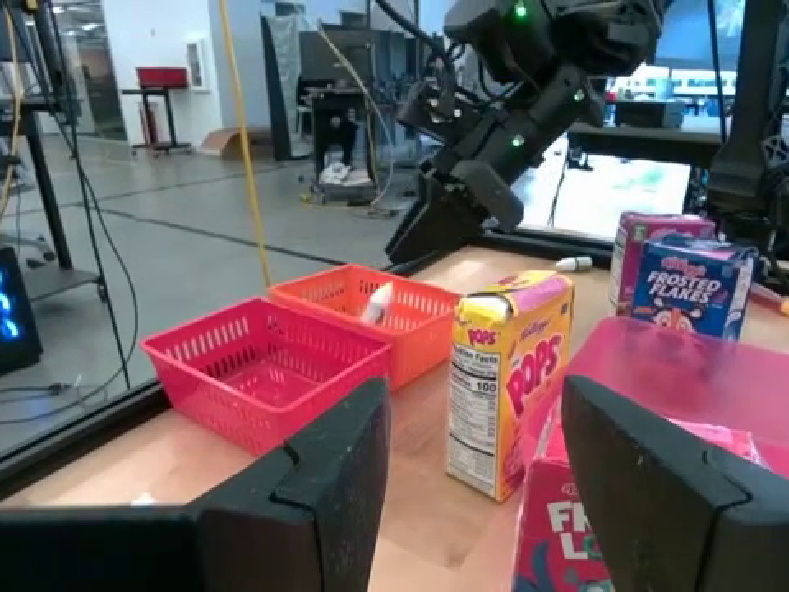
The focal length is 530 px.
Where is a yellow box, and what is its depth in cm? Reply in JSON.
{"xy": [512, 328], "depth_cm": 27.9}
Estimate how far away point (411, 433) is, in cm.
37.7
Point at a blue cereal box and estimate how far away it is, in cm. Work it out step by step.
Position in the image: (694, 277)
Edge pixels: (685, 329), (702, 240)
Size in pixels = sqrt((702 - 685)**2 + (329 - 240)**2) = 91 px
Real size ~ 6.7 cm
Depth = focal length * real size / size in pixels = 530 * 6.7 / 91 = 39.0 cm
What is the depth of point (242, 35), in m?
4.827
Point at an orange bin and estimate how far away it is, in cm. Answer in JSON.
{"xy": [326, 288], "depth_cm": 51.3}
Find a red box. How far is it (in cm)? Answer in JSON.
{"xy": [153, 76], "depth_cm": 516.3}
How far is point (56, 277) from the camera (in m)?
2.554
